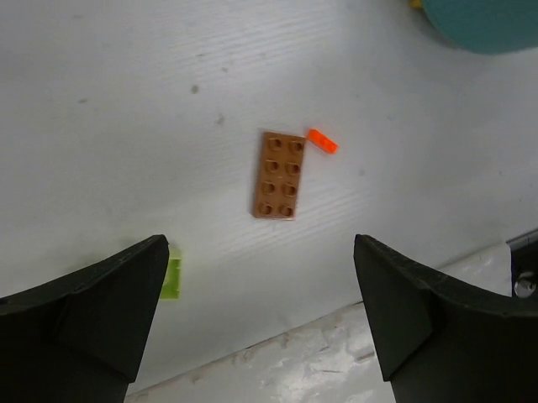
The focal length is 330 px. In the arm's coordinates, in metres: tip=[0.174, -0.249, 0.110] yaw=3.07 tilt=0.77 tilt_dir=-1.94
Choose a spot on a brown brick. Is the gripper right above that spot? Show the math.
Brown brick: at (279, 175)
Going straight down, the gripper lands at: (227, 207)
Offset right in the picture ≈ 0.037 m
Offset up in the picture ≈ 0.023 m
Picture right, in the arm's axes = (cos(yaw), sin(yaw)) = (cos(3.07), sin(3.07)) = (-0.997, 0.072)
Picture up, in the arm's axes = (-sin(yaw), cos(yaw)) = (-0.072, -0.997)
Move = offset right × picture right + offset up × picture up = 0.037 × (-0.997, 0.072) + 0.023 × (-0.072, -0.997) = (-0.039, -0.020) m
Target = tip + move = (0.174, -0.249) + (-0.039, -0.020) = (0.135, -0.269) m
Length of the move = √((-0.039)² + (-0.020)²) = 0.044 m
Lined up (within 0.02 m)? 0.044 ≥ 0.02, so no
